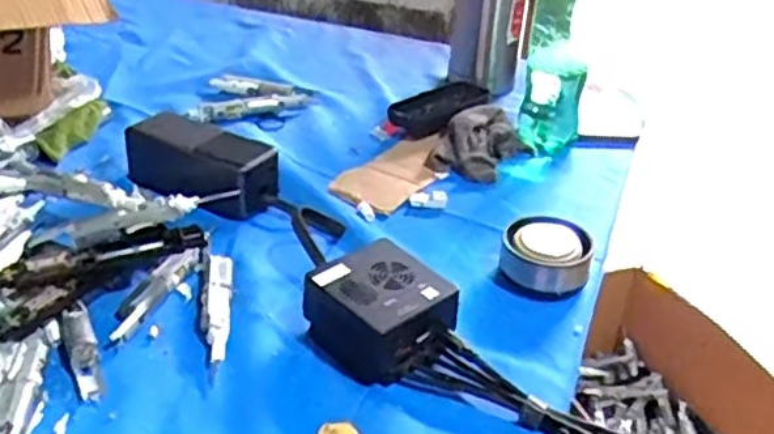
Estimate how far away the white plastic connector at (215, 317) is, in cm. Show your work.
Opposite edges: (220, 254), (212, 381)
Actual size ≈ 8.7 cm
Size in pixels = sqrt((220 - 212)^2 + (381 - 254)^2) = 127 px
Focal length ≈ 790 px
Distance from the camera = focal length * actual size / size in pixels = 790 * 8.7 / 127 = 54.1 cm
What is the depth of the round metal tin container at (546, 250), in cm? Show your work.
Opposite edges: (499, 255), (593, 255)
Actual size ≈ 7.1 cm
Size in pixels = 593 - 499 = 94 px
Distance from the camera = focal length * actual size / size in pixels = 790 * 7.1 / 94 = 59.7 cm
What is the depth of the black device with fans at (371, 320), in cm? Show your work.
Opposite edges: (309, 271), (415, 367)
Actual size ≈ 9.4 cm
Size in pixels = sqrt((415 - 309)^2 + (367 - 271)^2) = 143 px
Distance from the camera = focal length * actual size / size in pixels = 790 * 9.4 / 143 = 51.9 cm
